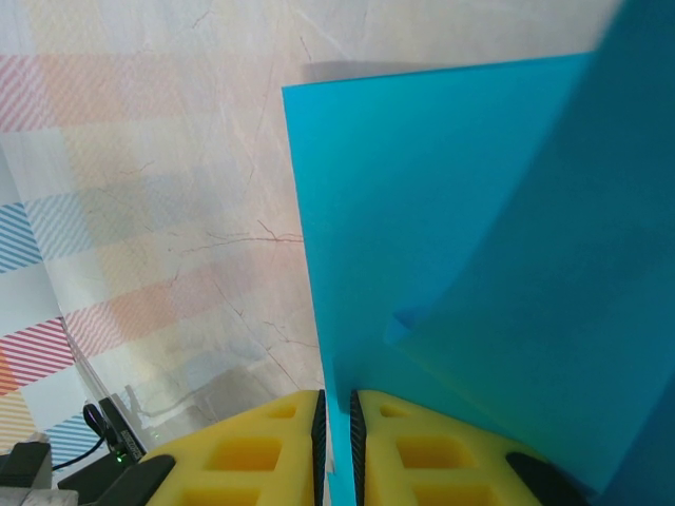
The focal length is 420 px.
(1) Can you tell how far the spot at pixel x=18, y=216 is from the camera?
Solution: 0.537 m or so.
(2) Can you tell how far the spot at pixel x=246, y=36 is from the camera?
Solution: 0.085 m or so.
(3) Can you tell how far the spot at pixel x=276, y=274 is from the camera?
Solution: 0.106 m or so.
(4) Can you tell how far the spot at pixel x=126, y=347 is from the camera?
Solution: 0.288 m or so.
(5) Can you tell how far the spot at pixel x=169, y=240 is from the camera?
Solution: 0.157 m or so.
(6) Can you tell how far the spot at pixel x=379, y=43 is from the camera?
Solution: 0.062 m or so.
